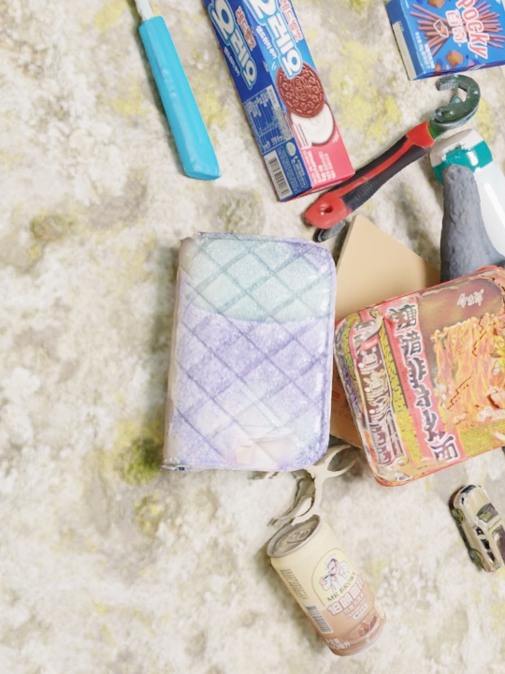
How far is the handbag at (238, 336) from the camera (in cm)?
70.4
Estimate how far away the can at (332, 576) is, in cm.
74.6
